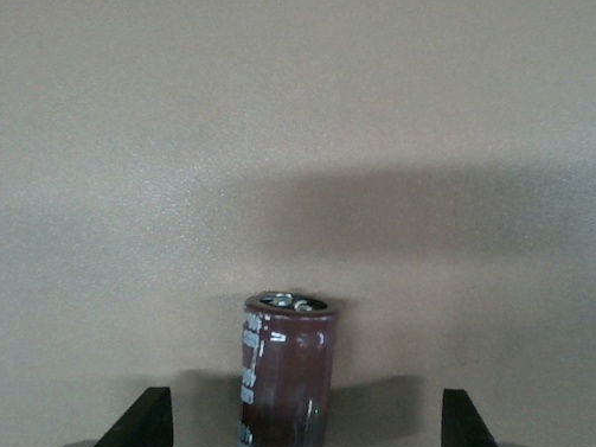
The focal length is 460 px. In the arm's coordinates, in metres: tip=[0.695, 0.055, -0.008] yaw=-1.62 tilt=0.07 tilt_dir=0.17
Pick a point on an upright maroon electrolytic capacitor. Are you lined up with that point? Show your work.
Upright maroon electrolytic capacitor: pixel (281, 417)
Going straight down, the gripper lands at: (306, 413)
Error right in the picture ≈ -0.005 m
Error up in the picture ≈ 0.011 m
Picture right, in the arm's axes = (cos(yaw), sin(yaw)) = (cos(-1.62), sin(-1.62)) = (-0.049, -0.999)
Picture up, in the arm's axes = (-sin(yaw), cos(yaw)) = (0.999, -0.049)
Move = error right × picture right + error up × picture up = -0.005 × (-0.049, -0.999) + 0.011 × (0.999, -0.049) = (0.011, 0.004) m
Goal = tip + move = (0.695, 0.055) + (0.011, 0.004) = (0.706, 0.059) m
Length of the move = √(0.011² + 0.004²) = 0.012 m
Lined up (within 0.02 m)? 0.012 < 0.02, so yes
